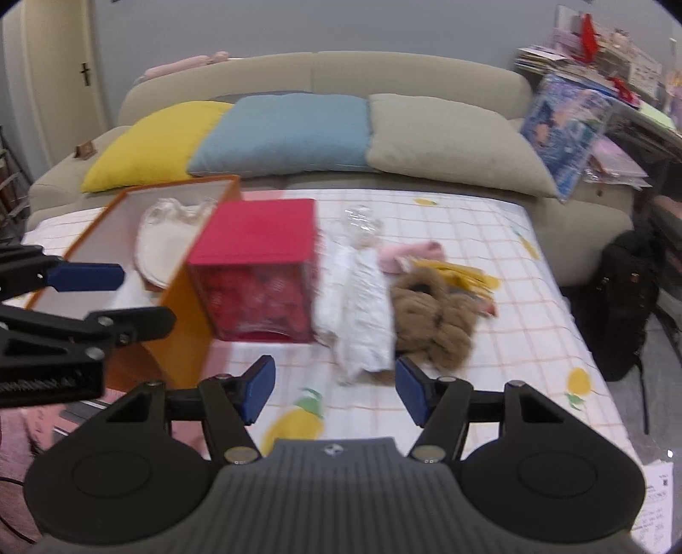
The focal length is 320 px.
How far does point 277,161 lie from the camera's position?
64.3cm

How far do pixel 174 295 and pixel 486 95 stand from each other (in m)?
1.38

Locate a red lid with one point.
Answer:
(256, 235)

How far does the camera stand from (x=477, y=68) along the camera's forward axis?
3.409 ft

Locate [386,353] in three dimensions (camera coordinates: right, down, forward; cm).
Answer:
(4.6, 6.1, 29.3)

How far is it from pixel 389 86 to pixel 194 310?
1199 mm

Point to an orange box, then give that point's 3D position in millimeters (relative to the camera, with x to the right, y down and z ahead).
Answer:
[188, 341], at (-149, 54, 290)

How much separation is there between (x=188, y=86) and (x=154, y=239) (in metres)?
1.21

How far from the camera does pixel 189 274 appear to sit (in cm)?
29.3

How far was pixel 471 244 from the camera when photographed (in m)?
0.49

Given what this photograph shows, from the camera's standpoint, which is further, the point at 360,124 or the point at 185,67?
the point at 185,67

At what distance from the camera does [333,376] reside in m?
0.32

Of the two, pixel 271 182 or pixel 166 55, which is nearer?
pixel 271 182

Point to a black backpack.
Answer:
(622,298)

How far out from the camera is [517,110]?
1.07 m

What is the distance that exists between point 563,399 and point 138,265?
53.8 cm

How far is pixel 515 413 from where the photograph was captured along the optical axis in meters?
0.07

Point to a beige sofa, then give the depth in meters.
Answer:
(418, 73), 1.064 meters

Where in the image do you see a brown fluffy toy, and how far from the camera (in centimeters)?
(435,320), 31.5 centimeters

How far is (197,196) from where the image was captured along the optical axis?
1.459ft

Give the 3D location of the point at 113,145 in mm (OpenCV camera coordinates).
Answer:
(-690, -437, 727)

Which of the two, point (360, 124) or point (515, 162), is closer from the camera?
point (515, 162)
